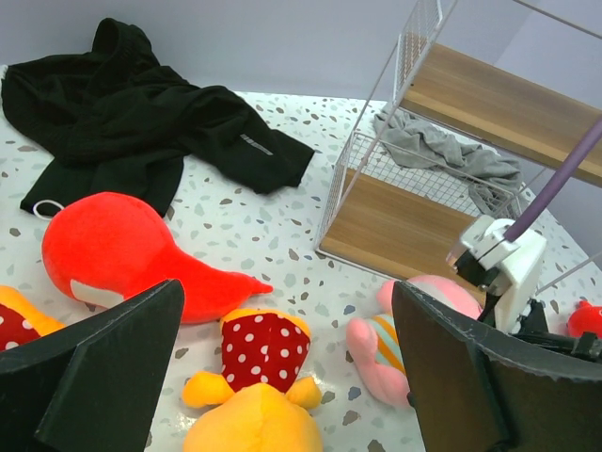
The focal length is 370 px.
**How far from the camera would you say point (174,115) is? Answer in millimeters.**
It's about 501 mm away.

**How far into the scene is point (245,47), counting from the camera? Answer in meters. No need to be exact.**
Approximately 0.66 m.

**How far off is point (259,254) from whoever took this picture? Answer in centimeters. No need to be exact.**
Around 48 cm.

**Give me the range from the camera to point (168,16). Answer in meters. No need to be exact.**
Roughly 0.58 m from the viewpoint.

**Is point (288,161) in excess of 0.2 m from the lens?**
Yes.

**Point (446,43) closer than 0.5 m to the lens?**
No.

